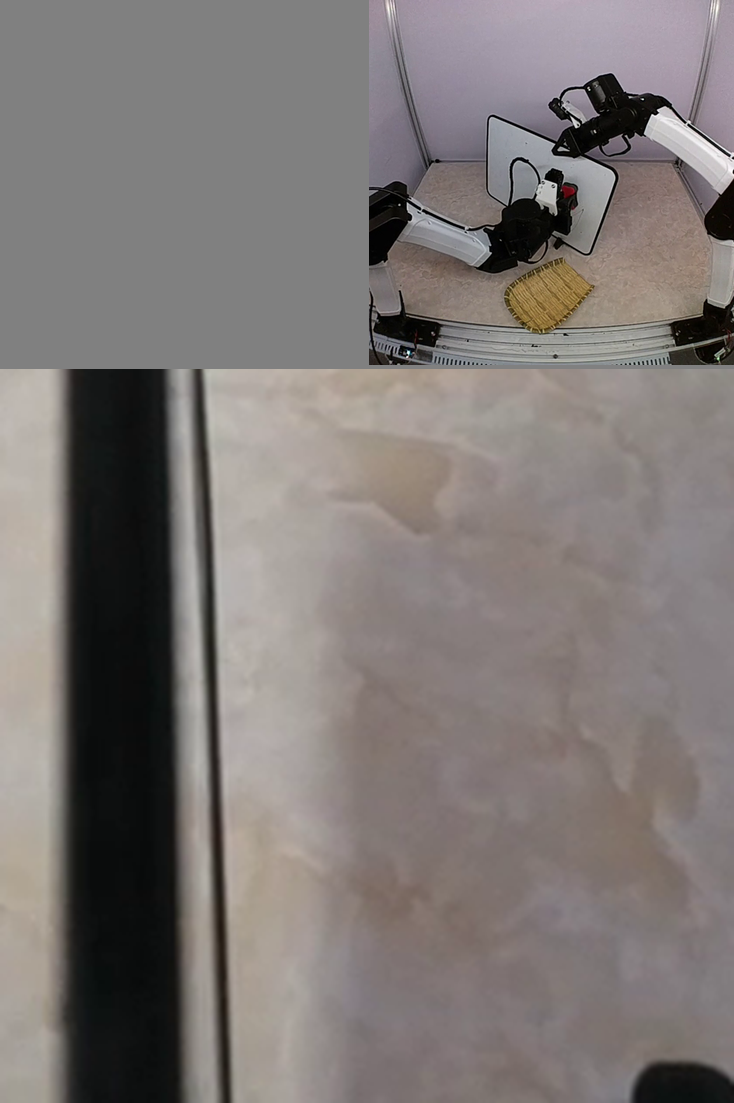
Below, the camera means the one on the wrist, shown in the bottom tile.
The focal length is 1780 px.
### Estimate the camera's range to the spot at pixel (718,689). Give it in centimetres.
Approximately 44.3 centimetres

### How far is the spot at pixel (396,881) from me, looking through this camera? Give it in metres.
Approximately 0.428 metres

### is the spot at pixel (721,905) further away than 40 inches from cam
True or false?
False

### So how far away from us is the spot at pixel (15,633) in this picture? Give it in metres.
Approximately 0.473 metres

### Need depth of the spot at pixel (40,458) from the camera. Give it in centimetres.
Approximately 50.1 centimetres

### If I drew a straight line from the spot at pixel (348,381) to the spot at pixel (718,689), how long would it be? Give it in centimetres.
Approximately 13.9 centimetres

